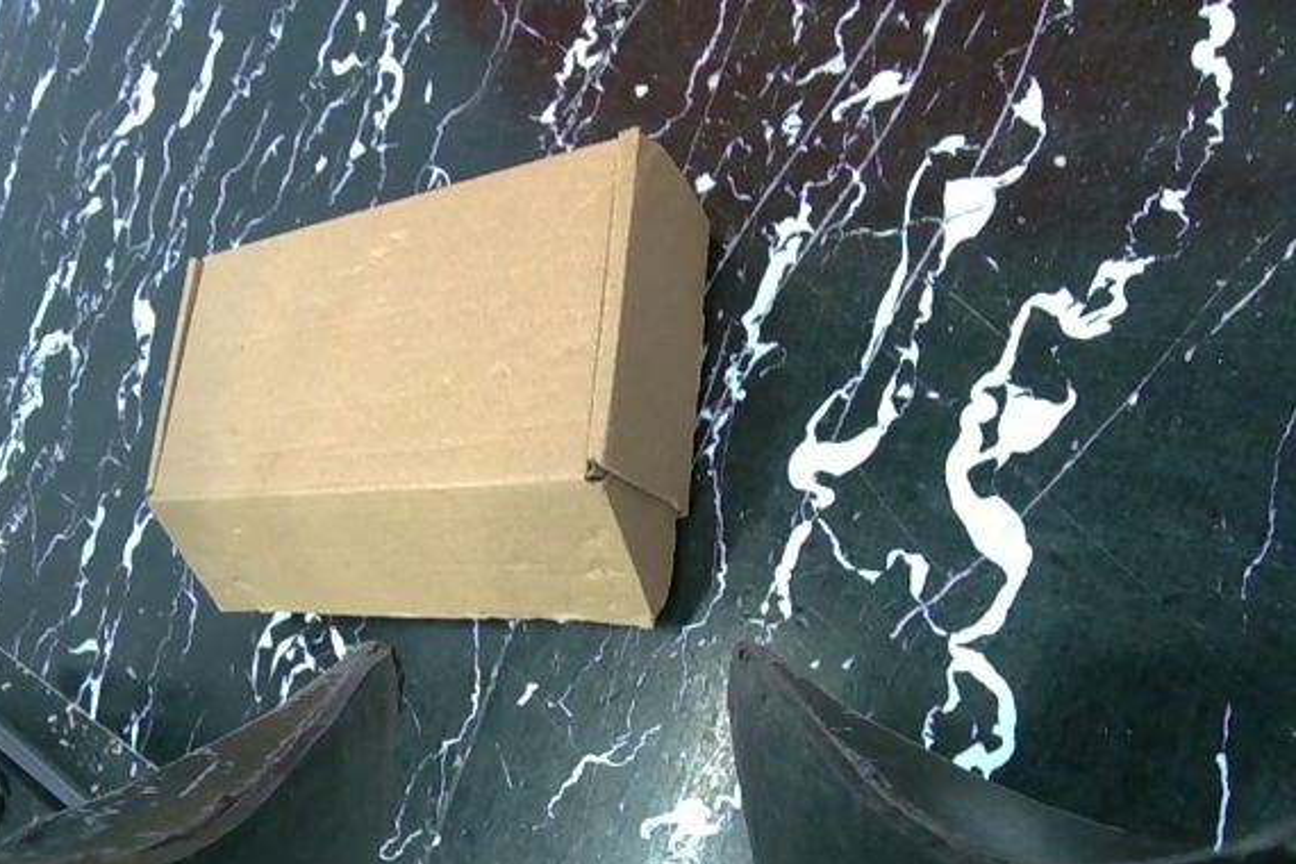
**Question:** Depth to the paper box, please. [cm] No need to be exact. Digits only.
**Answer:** 25

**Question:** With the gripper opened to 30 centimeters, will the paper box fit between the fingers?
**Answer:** yes

